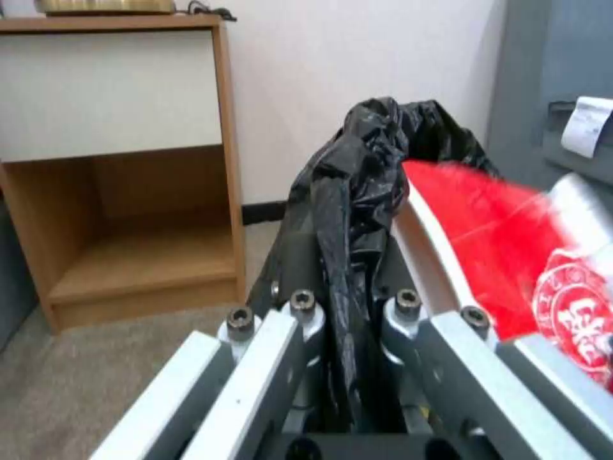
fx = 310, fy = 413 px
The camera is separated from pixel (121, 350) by 0.600m.
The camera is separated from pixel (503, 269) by 0.144m.
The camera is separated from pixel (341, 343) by 0.092m.
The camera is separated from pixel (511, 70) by 0.919m.
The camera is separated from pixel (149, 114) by 0.539m.
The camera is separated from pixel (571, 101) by 0.717m.
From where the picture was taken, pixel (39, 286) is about 0.596m away.
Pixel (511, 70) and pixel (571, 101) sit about 0.241m from each other.
